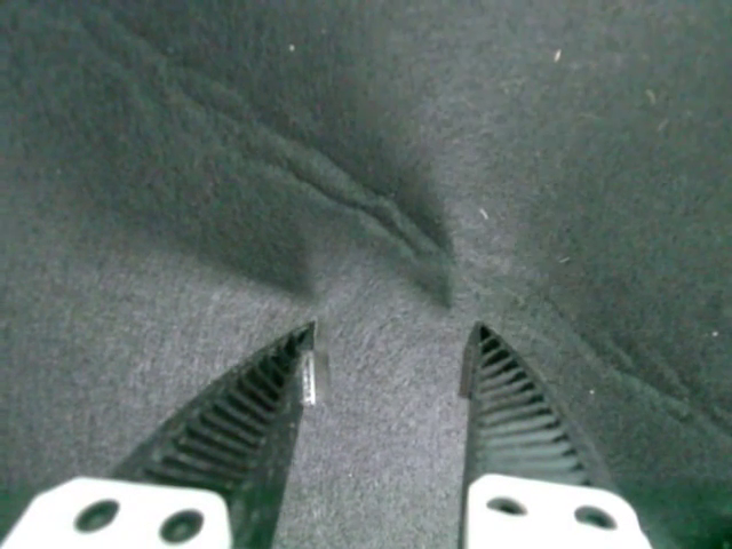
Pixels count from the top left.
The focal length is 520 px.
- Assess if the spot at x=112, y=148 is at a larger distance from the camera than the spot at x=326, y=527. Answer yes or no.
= No
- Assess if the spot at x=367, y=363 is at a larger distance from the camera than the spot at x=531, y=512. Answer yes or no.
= Yes
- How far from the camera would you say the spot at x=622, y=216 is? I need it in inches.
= 5.0
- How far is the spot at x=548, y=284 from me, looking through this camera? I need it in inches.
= 5.1
